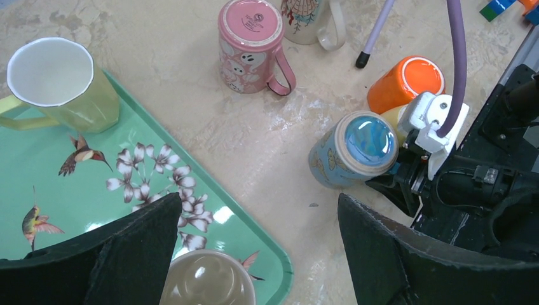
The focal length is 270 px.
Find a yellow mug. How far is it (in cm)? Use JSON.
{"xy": [58, 84], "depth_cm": 30.5}
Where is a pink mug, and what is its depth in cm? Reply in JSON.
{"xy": [252, 33], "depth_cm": 34.2}
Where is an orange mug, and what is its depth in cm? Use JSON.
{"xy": [414, 77], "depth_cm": 39.9}
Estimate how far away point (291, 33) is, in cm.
46.9
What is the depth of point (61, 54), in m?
0.304
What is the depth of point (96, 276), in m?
0.076
